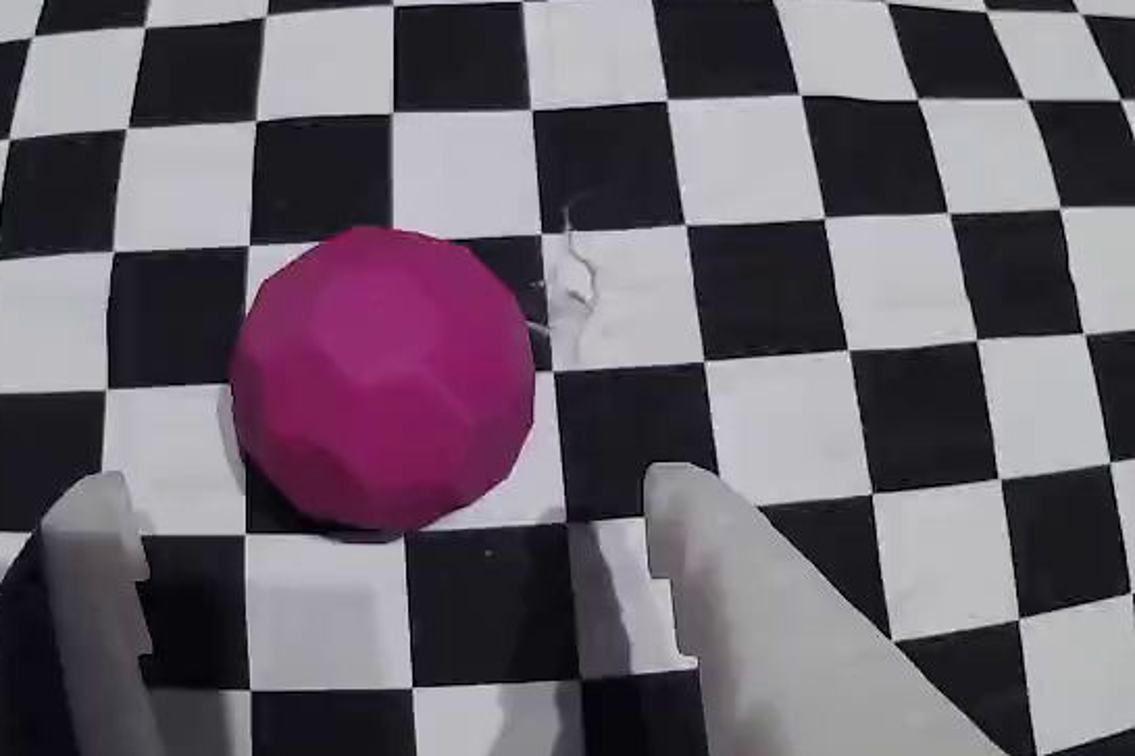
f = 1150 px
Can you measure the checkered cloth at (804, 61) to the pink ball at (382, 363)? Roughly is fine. 90 mm
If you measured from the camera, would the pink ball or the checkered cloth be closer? the pink ball
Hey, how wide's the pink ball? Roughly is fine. 33 mm
